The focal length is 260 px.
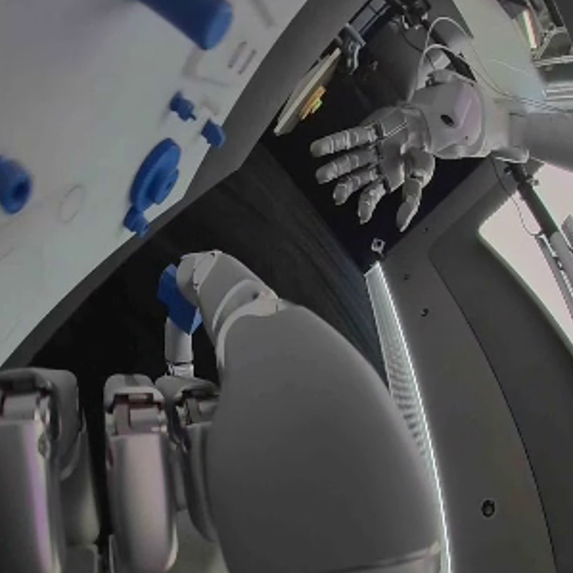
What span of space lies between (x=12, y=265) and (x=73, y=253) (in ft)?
0.233

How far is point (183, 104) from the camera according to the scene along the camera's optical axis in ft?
0.568

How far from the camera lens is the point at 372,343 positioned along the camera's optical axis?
7.404 feet

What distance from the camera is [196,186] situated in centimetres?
44.3

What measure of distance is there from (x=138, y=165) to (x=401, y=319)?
8.598 feet

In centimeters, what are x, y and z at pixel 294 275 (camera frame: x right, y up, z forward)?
(4.7, 5.6, 157.7)

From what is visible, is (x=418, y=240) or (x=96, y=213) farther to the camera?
(x=418, y=240)

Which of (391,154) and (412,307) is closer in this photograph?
(391,154)

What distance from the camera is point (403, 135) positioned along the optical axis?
0.335m

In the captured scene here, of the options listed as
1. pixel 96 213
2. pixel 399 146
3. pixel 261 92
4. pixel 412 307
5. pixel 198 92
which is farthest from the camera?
pixel 412 307

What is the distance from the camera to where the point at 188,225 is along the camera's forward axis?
1.001 meters

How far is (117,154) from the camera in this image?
0.142m

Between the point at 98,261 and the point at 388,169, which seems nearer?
the point at 98,261

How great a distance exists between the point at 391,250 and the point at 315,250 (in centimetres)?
167.0

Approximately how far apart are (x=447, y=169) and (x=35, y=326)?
3.600 m

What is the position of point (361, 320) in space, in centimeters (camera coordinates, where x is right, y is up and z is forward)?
(67.6, -23.2, 230.1)

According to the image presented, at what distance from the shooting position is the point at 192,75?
173mm

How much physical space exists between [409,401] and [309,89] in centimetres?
183.6

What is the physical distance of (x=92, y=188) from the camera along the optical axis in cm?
13.4

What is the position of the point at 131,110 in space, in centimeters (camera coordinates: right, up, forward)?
(-8.7, 9.0, 12.8)

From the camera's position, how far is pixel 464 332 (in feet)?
5.903

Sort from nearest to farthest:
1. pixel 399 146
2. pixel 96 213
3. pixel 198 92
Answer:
1. pixel 96 213
2. pixel 198 92
3. pixel 399 146
